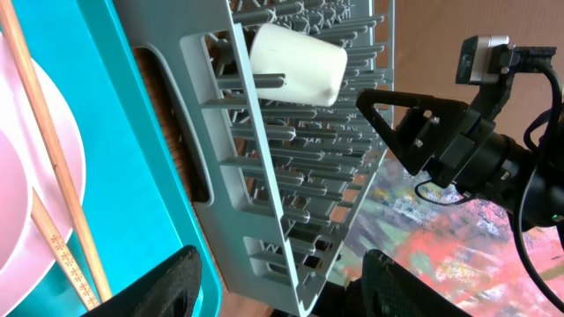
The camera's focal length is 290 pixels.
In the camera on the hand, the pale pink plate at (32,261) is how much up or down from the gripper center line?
Down 55 mm

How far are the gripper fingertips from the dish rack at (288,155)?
Approximately 274 mm

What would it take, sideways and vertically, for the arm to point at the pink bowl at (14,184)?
Left 130 mm, up 0 mm

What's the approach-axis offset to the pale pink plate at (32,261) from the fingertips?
Approximately 52 mm

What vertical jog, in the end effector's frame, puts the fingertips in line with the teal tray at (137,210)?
Down 73 mm

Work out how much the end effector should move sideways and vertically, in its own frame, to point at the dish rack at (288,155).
Right 8 mm, down 85 mm

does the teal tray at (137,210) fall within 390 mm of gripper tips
Yes

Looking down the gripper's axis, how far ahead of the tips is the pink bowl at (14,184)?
Approximately 48 mm

